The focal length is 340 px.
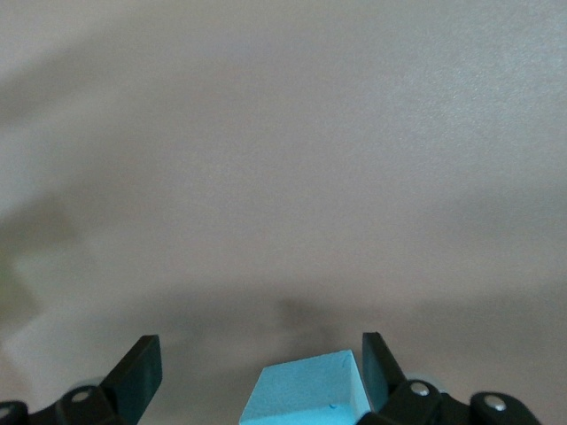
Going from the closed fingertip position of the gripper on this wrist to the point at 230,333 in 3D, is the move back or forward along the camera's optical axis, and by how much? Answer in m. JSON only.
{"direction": "forward", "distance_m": 0.065}

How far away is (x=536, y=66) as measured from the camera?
187 millimetres

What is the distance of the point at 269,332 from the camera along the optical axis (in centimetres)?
22.3

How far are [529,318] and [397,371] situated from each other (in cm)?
12.6

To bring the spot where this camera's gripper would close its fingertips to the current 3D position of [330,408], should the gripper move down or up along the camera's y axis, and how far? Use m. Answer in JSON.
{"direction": "down", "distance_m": 0.028}

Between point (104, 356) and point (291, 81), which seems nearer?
point (291, 81)

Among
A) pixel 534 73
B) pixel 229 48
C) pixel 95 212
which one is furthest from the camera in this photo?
pixel 95 212

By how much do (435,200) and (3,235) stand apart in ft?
1.03

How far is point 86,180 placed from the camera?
0.25m

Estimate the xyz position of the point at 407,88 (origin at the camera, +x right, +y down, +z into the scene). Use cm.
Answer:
(7.1, -7.3, 20.0)

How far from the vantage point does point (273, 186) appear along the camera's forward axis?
0.718 ft

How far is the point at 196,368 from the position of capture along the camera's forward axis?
0.23m

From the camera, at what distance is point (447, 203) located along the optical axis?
19.9 centimetres

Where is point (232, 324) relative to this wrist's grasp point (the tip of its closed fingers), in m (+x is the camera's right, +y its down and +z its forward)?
(-0.025, 0.014, 0.064)

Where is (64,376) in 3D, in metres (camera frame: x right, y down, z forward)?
(-0.168, 0.124, 0.258)

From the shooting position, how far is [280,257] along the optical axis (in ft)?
0.72

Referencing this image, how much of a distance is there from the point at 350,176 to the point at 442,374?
131 mm

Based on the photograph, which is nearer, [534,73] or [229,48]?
[534,73]

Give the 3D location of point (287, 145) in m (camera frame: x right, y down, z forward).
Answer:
(0.001, -0.043, 0.216)

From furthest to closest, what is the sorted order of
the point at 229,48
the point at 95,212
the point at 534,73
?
the point at 95,212, the point at 229,48, the point at 534,73

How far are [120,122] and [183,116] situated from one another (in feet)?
0.16

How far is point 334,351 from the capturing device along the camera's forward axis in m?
0.21

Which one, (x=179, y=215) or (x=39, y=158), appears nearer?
(x=179, y=215)

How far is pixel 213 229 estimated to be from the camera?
0.23m

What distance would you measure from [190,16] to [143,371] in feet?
0.70

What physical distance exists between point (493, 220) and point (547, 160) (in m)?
0.04

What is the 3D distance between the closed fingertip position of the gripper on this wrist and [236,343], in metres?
0.07
